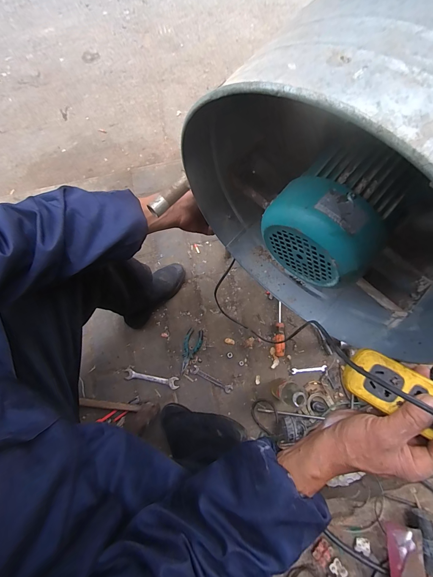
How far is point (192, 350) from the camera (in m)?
0.882
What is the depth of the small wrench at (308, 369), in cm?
88.8
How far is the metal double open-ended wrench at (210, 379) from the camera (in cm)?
87.7
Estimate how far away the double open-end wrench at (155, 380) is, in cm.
88.1
